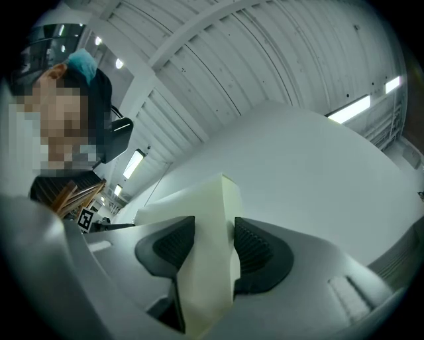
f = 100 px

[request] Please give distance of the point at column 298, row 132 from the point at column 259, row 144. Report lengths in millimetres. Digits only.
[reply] 223
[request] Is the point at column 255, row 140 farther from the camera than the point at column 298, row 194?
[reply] Yes.
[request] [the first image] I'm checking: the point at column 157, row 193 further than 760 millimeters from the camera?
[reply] Yes.
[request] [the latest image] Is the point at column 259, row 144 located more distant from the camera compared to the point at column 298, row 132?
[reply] Yes.
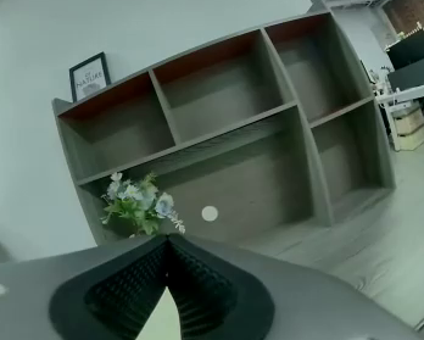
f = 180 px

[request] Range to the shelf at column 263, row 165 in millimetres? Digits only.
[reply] 571
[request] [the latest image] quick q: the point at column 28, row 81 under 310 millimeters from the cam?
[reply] No.
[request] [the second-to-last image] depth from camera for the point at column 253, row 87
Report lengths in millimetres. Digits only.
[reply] 1007
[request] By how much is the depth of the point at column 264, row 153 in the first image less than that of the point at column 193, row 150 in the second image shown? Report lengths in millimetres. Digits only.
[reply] 73
